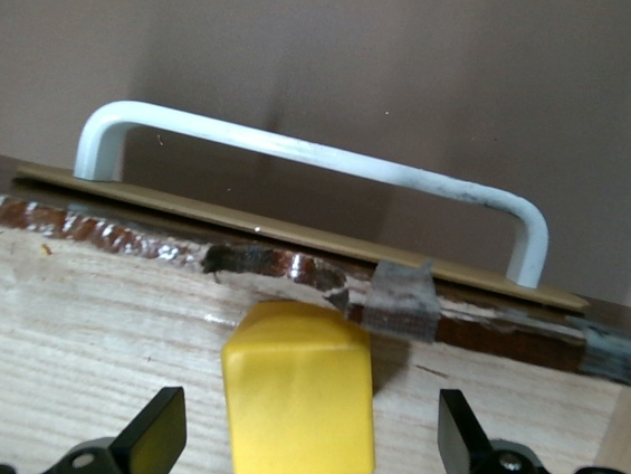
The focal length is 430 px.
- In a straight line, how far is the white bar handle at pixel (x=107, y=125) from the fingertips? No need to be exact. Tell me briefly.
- About 12 cm from the white bar handle at pixel (x=107, y=125).
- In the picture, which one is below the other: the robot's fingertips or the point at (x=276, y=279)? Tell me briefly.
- In the picture, the robot's fingertips are below the point at (x=276, y=279).
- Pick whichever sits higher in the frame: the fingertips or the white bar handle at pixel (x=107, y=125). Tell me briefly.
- The white bar handle at pixel (x=107, y=125) is higher in the frame.
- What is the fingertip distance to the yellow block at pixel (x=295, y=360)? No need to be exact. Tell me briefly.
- I estimate 3 cm.
